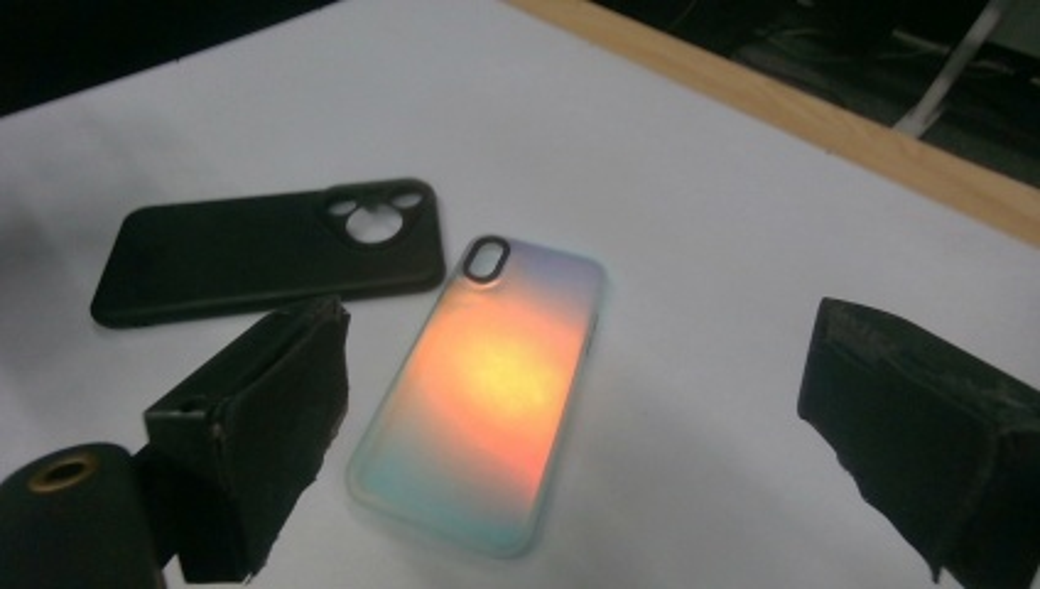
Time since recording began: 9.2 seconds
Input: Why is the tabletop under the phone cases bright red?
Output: It isn't red; it's white.
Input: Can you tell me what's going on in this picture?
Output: Two phone cases, one dark and one with a colourful glowing gradient, lie on a white surface between the dark jaws of a gripper.
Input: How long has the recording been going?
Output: The recording has been going for 9.2 seconds.
Input: What is the Euclidean distance between the iridescent case seen at 484,379 and the black case seen at 263,251? Answer in a sentence.
Output: The distance is about 5.2 inches.
Input: Is the iridescent case seen at 484,379 small enough across to fit a 7 inches opening? Reply YES or NO.
Output: YES.
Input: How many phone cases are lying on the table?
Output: Two phone cases.
Input: What distance is the iridescent case seen at 484,379 from the camera at? Tell me briefly.
Output: 9.2 inches.
